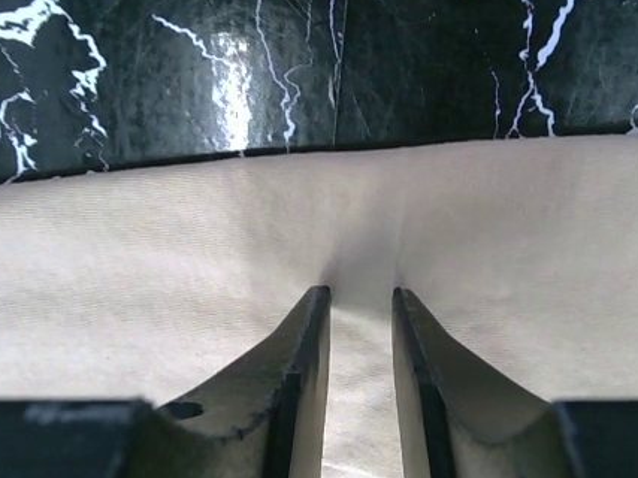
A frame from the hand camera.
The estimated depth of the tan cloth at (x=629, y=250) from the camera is 5.4 inches.
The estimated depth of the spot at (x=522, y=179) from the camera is 5.3 inches.
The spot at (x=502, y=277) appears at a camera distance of 5.8 inches.
